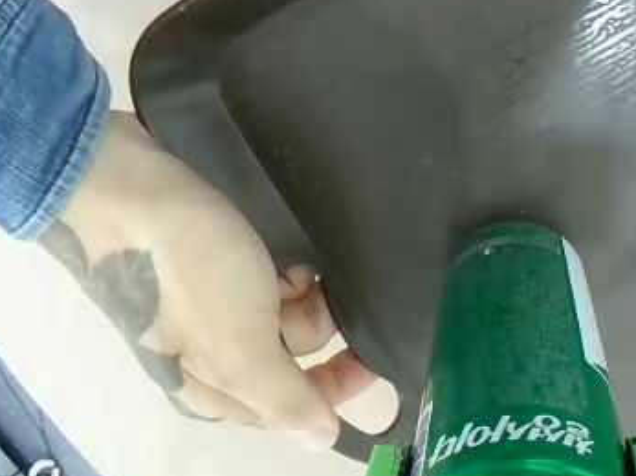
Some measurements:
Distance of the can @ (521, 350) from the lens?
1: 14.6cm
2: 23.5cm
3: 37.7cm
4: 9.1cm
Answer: 1: 14.6cm
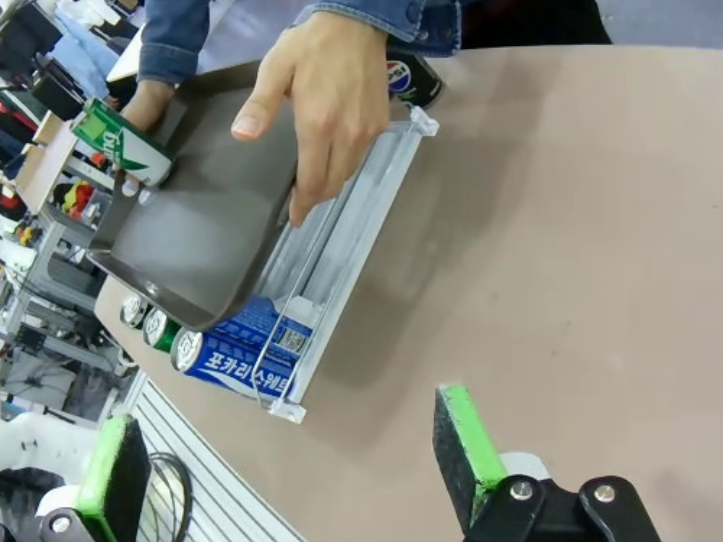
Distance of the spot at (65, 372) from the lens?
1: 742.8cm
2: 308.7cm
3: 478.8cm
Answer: 2: 308.7cm
